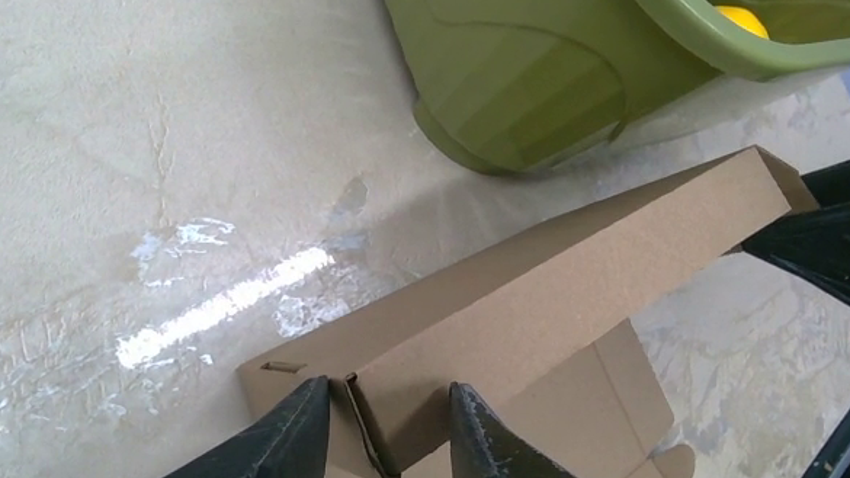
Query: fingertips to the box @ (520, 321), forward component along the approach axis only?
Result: 2.5 centimeters
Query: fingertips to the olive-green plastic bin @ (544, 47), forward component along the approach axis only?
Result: 13.9 centimeters
